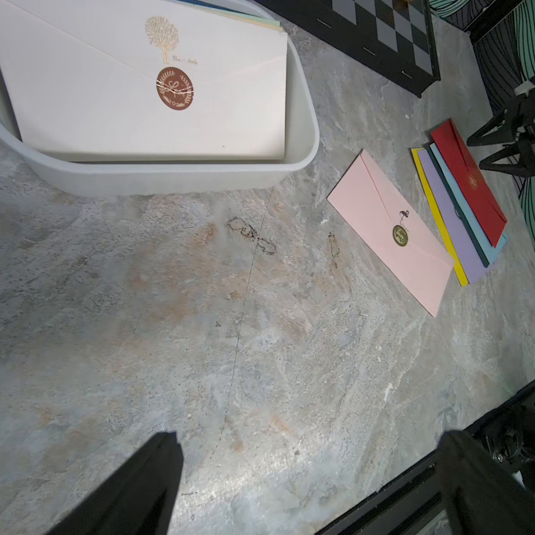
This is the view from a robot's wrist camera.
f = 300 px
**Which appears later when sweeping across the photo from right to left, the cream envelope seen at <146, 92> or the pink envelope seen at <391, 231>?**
The cream envelope.

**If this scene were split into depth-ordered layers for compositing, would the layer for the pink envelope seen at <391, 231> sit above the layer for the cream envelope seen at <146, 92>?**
No.

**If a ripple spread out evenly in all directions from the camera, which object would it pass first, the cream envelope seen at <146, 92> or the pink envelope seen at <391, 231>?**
The cream envelope.

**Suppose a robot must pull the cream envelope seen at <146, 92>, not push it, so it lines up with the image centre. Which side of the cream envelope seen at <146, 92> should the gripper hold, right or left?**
Right.

